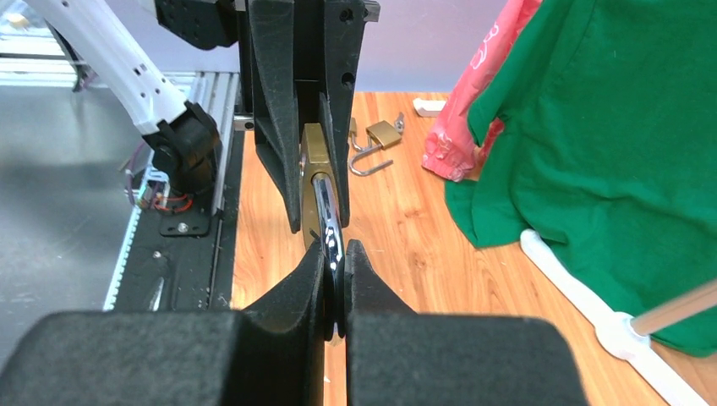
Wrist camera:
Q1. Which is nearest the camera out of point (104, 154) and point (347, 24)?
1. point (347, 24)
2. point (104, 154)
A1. 1.

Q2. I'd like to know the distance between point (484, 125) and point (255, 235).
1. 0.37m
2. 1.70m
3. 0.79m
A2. 1.

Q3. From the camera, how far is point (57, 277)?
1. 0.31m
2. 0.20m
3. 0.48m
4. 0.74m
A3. 3.

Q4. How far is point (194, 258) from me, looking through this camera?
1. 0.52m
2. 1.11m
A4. 1.

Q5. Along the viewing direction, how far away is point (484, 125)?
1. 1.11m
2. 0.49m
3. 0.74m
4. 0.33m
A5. 2.

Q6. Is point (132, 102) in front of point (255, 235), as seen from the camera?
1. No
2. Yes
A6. 2.

